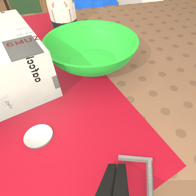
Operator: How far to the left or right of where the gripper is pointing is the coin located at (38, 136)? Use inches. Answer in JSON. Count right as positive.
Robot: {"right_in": -2.9}
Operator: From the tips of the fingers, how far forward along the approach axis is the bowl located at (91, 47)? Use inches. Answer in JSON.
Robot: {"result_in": 5.3}
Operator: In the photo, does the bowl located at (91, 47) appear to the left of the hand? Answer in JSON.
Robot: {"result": true}
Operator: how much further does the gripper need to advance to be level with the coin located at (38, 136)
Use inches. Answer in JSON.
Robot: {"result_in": 0.7}
